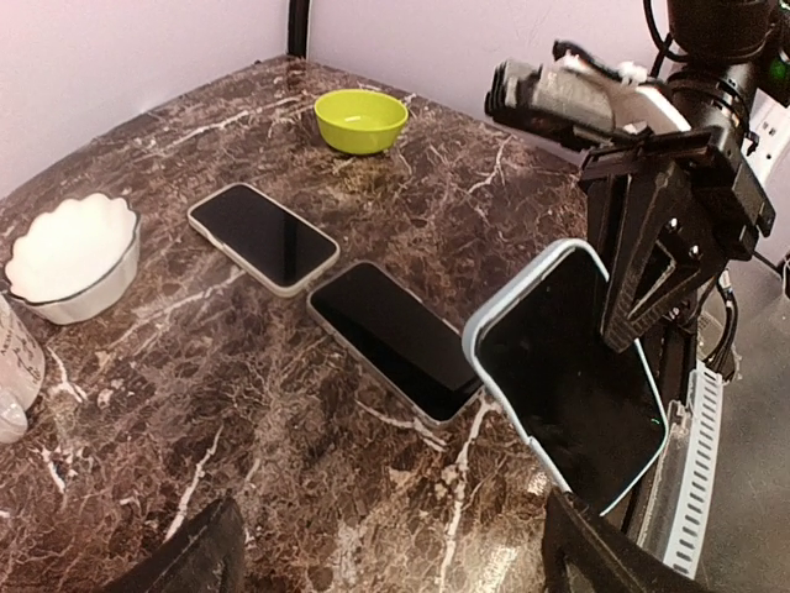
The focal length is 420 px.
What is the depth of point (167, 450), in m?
0.250
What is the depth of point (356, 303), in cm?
33.7
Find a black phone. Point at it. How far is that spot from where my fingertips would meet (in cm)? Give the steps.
Where the fingertips would meet: at (394, 523), depth ≈ 9.2 cm
Black phone: at (365, 309), depth ≈ 33.4 cm
Ahead = object depth − fingertip depth = 33.4 − 9.2 = 24.2 cm
Right of the fingertips ≈ -1.7 cm
Down from the fingertips ≈ -4.5 cm
Distance = √(ahead² + right² + down²) = √(24.2² + (-1.7)² + (-4.5)²) = 24.7 cm
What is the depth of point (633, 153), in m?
0.180
